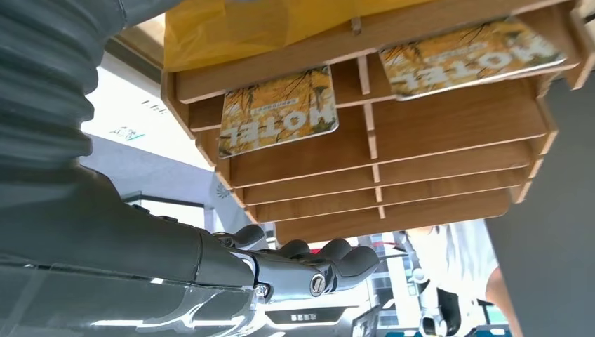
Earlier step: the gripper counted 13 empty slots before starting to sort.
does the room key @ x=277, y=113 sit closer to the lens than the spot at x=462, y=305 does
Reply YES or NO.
YES

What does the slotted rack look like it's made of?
The rack appears to be made of wood.

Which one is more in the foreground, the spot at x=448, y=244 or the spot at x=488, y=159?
The spot at x=488, y=159

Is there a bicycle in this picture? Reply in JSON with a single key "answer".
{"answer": "no"}

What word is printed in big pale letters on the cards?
MOTEL

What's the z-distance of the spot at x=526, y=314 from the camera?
Around 25.2 centimeters

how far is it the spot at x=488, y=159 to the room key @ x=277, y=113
Around 15.5 centimeters

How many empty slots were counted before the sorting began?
13 empty slots

